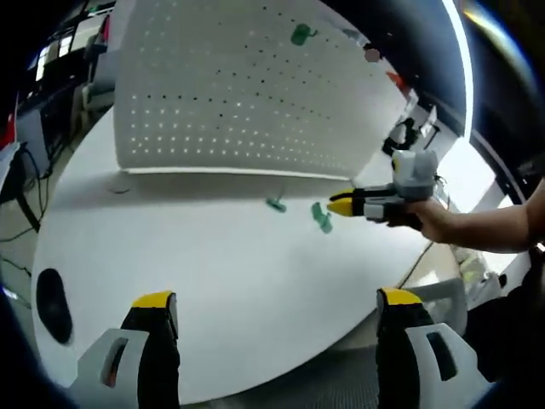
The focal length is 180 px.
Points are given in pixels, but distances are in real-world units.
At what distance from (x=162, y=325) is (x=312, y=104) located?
1.313ft

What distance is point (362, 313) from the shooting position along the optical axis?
26.2 centimetres

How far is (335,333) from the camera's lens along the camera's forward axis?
22.2 centimetres

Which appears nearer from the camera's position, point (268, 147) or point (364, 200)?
point (364, 200)

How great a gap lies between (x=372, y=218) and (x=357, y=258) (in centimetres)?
13.5

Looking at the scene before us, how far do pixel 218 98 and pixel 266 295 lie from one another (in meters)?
0.314

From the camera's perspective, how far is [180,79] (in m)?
0.193

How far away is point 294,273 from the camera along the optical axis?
0.277 metres

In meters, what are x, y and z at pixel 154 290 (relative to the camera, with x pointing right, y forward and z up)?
(-0.151, 0.174, -0.103)

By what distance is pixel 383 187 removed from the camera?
288 mm

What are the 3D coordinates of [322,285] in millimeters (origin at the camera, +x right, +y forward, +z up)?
(79, 278, -130)

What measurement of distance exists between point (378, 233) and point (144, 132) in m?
0.602

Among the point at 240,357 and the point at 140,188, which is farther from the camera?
the point at 140,188

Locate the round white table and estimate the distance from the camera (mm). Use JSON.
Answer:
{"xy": [213, 281], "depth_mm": 219}

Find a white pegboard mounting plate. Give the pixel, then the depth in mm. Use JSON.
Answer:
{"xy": [247, 94], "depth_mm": 262}

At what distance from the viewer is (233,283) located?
229 millimetres

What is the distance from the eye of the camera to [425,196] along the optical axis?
206 mm

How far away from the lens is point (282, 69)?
244 millimetres
